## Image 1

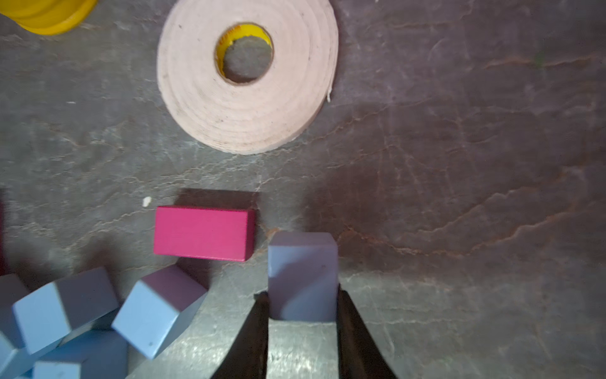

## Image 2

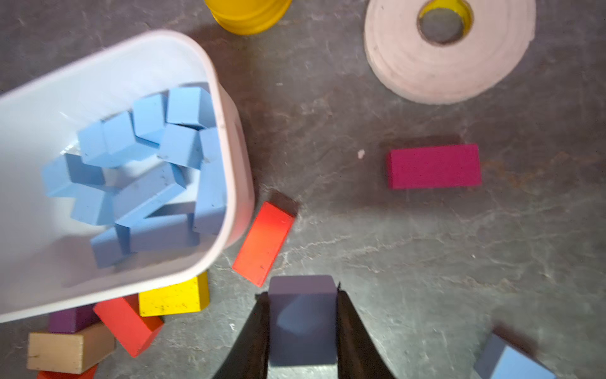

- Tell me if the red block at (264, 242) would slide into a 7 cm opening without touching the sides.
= yes
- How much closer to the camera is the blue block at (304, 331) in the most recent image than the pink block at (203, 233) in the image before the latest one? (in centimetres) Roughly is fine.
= 4
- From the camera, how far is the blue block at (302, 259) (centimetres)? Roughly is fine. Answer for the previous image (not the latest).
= 9
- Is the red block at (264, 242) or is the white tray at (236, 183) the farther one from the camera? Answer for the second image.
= red block
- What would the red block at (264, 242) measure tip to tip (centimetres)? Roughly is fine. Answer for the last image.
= 6
